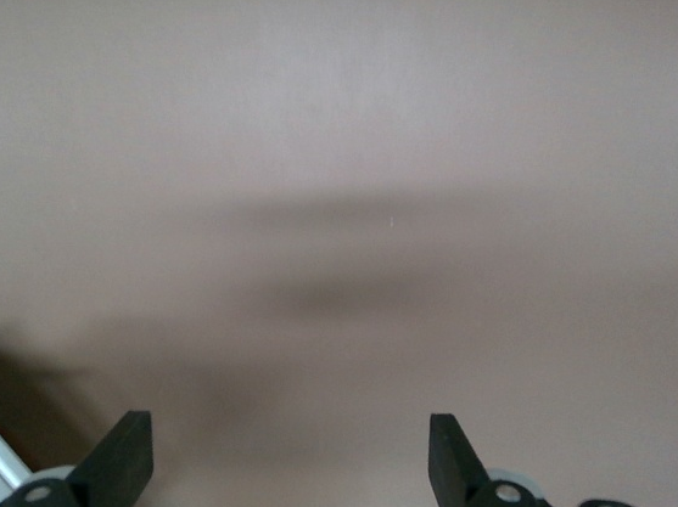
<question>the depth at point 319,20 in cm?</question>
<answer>~42.4 cm</answer>
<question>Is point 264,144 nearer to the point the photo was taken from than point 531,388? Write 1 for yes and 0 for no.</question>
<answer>1</answer>
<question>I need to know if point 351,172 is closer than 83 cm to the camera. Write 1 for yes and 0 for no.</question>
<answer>1</answer>
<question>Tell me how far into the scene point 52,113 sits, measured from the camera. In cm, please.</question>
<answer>~45.0 cm</answer>
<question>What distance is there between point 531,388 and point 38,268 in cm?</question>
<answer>~55.8 cm</answer>
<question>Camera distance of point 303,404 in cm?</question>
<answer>~54.5 cm</answer>
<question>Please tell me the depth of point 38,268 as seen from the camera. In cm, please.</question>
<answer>~49.9 cm</answer>
